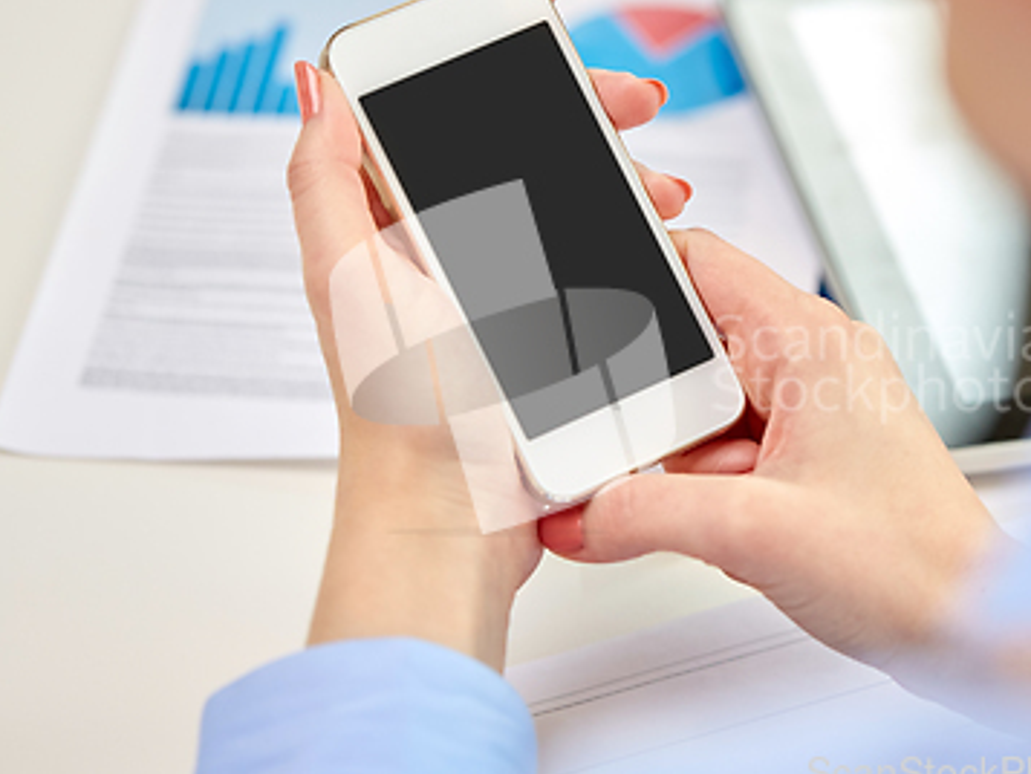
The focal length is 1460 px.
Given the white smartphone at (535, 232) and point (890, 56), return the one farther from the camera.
Point (890, 56).
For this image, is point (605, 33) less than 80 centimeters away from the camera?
Yes.
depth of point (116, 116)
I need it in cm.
45.2 centimeters.
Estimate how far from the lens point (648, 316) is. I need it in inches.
14.5 inches.
